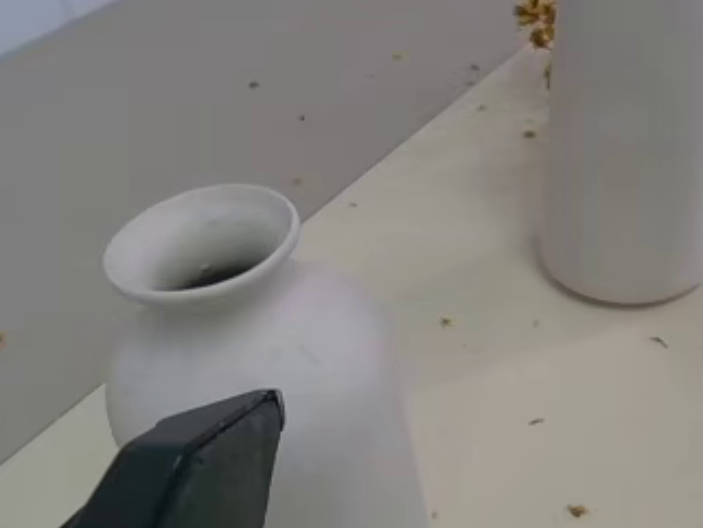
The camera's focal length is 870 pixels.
distance camera the point at column 237, row 266
Measure in millimetres. Just the number. 236
Verify: the point at column 145, row 358 has smaller depth from the camera than the point at column 303, row 156. Write 1 for yes and 0 for no. 1
How far away from the viewer does the point at column 360, row 406 sit (millimetres)? Just the number. 233
